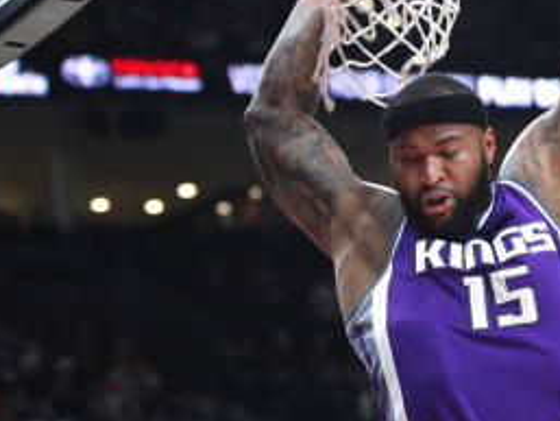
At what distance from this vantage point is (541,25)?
2066 inches

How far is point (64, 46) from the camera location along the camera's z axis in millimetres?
44444

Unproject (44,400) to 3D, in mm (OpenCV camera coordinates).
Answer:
(-2140, 1726, 36023)

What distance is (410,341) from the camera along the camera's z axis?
24.8 feet

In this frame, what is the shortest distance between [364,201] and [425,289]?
513 mm

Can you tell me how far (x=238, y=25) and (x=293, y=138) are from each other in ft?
130

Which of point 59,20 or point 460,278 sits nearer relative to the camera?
point 460,278

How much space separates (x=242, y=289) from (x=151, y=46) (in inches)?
126

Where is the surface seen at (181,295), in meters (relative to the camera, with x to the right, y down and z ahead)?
(-1.11, 0.96, 44.59)

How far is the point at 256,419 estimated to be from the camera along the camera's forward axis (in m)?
38.9

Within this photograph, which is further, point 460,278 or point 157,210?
point 157,210

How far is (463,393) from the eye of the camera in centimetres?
744

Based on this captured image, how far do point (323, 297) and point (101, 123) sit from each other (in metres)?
5.71

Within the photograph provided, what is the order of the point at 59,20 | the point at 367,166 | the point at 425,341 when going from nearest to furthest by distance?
the point at 425,341
the point at 59,20
the point at 367,166

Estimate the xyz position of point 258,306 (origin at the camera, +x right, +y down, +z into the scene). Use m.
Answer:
(-0.24, 1.08, 44.36)

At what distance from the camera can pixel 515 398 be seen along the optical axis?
7.46m

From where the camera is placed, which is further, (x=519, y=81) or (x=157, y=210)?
(x=157, y=210)

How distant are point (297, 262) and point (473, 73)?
3067 mm

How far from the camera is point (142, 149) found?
173ft

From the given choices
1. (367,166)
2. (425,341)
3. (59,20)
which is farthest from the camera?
(367,166)

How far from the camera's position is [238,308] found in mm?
44212

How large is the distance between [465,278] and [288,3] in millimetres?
40674

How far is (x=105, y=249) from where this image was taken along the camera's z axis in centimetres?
4623
